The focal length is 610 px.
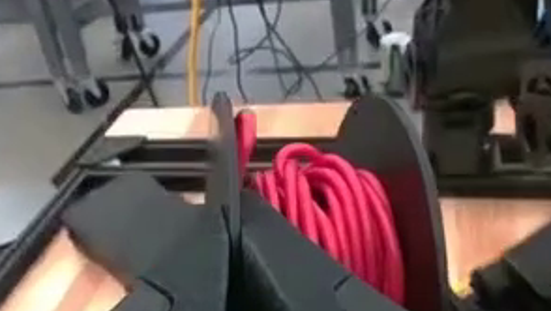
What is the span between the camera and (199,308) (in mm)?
67

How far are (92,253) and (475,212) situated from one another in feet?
1.042

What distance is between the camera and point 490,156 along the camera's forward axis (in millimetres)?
530

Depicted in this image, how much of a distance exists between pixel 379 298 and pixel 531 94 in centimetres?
23.2

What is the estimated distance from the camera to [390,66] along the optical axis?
1.673ft

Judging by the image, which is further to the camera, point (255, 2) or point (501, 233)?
point (255, 2)

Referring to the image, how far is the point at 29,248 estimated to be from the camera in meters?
0.535

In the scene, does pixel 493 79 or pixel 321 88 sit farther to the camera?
pixel 321 88

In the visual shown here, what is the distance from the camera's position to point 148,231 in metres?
0.492

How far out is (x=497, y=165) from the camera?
53.7cm

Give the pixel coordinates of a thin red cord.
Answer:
(246, 133)

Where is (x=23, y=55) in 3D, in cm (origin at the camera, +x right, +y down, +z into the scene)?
(-147.7, -58.8, 335.8)

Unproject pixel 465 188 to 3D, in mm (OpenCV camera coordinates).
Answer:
(154, 26, 539)

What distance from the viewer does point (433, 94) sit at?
490mm

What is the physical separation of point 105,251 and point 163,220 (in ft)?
0.178

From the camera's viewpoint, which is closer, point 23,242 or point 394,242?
point 394,242

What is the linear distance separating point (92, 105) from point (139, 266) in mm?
2304

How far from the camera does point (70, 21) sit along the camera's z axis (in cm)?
247.5
